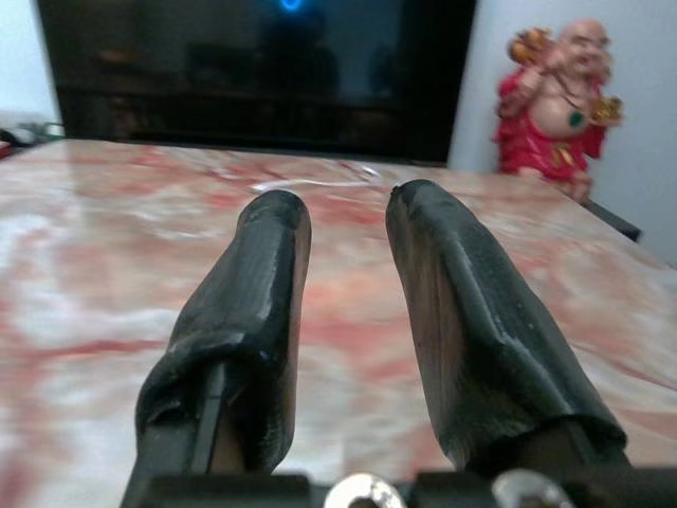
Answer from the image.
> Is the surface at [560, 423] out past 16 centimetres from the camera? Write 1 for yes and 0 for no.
0
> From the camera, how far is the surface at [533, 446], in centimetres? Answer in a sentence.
The surface at [533, 446] has a depth from the camera of 6.9 centimetres.
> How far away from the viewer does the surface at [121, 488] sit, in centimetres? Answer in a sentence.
The z-distance from the camera to the surface at [121, 488] is 19.4 centimetres.
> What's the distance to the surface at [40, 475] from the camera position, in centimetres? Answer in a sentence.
From the viewpoint of this photo, the surface at [40, 475] is 19.6 centimetres away.
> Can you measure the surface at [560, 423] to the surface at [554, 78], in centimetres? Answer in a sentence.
Measured point to point, the surface at [560, 423] and the surface at [554, 78] are 126.9 centimetres apart.
